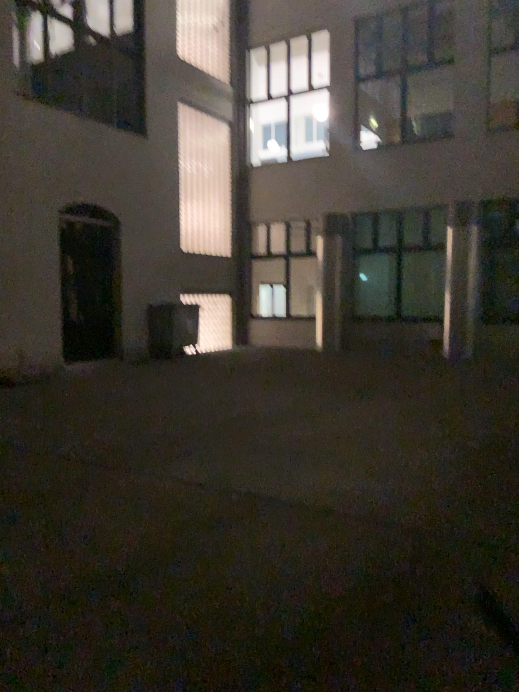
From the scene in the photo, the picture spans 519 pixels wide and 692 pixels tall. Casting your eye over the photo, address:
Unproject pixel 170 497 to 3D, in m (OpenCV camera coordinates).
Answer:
(-0.58, 1.06, 3.82)

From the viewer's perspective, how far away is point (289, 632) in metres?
2.43

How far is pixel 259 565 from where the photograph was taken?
296 cm

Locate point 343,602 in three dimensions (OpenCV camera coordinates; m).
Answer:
(0.39, 1.21, 2.62)

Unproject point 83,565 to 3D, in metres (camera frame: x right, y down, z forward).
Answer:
(-0.90, 1.17, 2.98)

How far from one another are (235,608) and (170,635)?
317 millimetres

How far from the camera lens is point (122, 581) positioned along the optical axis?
2846mm

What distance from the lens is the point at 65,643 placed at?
2350mm

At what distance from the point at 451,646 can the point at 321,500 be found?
1.45 metres

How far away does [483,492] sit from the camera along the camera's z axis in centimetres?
376

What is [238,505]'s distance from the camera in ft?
12.1

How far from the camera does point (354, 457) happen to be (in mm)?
4277

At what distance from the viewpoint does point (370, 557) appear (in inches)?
119

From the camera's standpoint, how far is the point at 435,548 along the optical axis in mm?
3076
